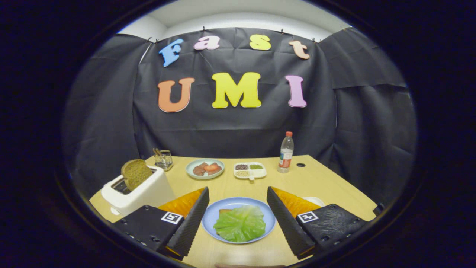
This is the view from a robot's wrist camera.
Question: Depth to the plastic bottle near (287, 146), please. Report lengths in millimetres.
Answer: 549

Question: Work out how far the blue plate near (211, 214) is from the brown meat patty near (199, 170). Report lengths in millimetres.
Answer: 321

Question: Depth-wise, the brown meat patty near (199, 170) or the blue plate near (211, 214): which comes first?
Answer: blue plate

